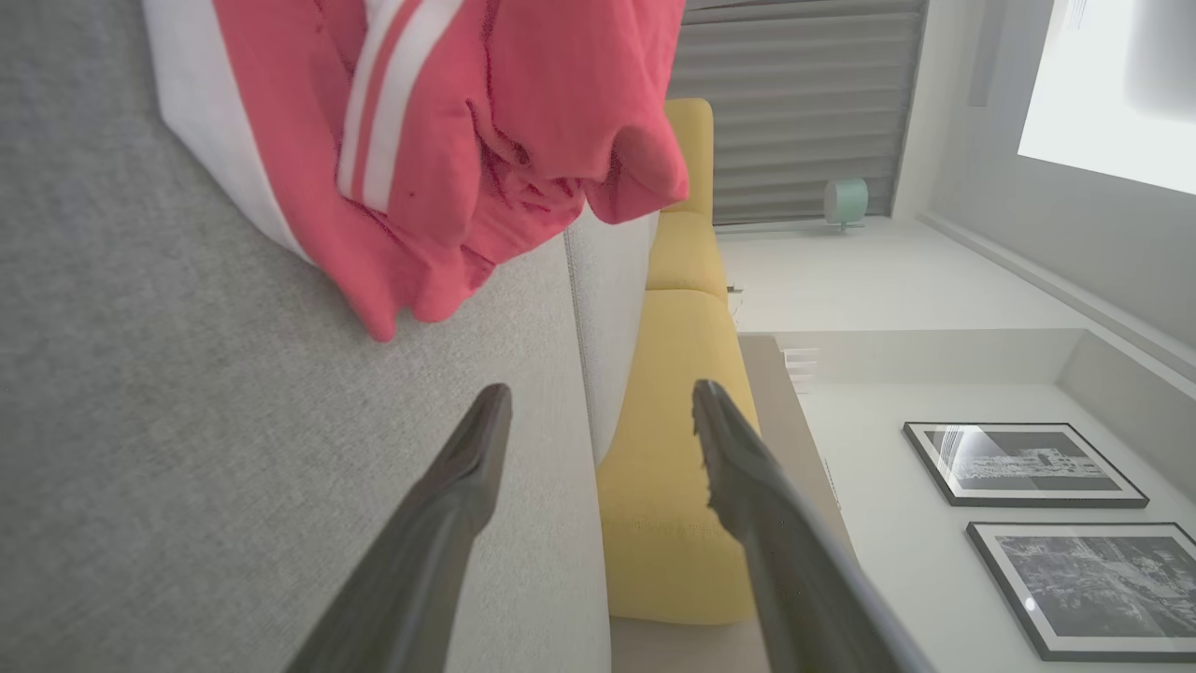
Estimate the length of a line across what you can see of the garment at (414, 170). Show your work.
Physical size: about 13.8 cm
Endpoints: (209, 170), (685, 170)
Size in pixels = 685 - 209 = 476 px
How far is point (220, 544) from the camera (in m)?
0.113
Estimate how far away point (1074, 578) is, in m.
1.169
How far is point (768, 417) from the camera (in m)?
1.535
